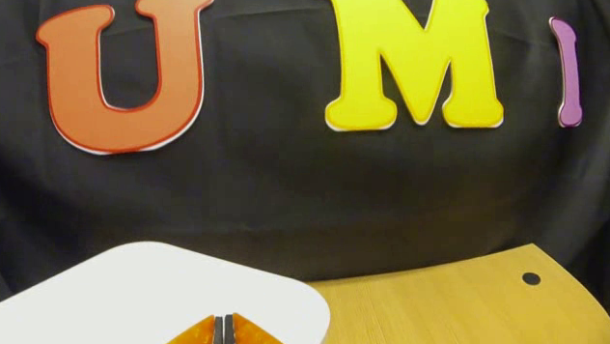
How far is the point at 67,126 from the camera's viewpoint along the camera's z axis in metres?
0.369

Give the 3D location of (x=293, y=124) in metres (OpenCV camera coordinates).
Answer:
(-0.014, -0.076, 0.430)

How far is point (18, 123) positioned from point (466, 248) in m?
0.916

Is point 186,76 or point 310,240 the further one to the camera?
point 310,240

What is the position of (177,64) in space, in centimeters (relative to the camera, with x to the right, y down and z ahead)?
(-17.2, -17.8, 38.6)

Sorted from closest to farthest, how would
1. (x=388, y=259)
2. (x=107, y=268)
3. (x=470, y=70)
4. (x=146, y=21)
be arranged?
(x=107, y=268)
(x=146, y=21)
(x=470, y=70)
(x=388, y=259)

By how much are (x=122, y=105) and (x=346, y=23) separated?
35.7 cm

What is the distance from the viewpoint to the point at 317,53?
0.412m

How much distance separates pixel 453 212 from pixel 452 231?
0.060m

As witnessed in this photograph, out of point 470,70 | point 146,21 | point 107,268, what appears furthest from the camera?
point 470,70

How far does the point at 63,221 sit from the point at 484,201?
2.565ft

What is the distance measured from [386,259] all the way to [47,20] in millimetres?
794

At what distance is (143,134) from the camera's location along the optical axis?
15.62 inches

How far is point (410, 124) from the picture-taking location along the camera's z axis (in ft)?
1.492

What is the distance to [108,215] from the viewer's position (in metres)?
0.416

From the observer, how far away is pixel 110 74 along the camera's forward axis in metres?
0.371

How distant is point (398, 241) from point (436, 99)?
285 millimetres

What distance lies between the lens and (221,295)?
0.597 ft

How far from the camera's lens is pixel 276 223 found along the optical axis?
1.523 feet

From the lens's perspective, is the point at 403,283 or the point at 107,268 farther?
the point at 403,283

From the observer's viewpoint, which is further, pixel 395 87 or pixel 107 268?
pixel 395 87

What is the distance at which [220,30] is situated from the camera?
15.24 inches

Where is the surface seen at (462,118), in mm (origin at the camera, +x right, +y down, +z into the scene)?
(270, -102, 465)
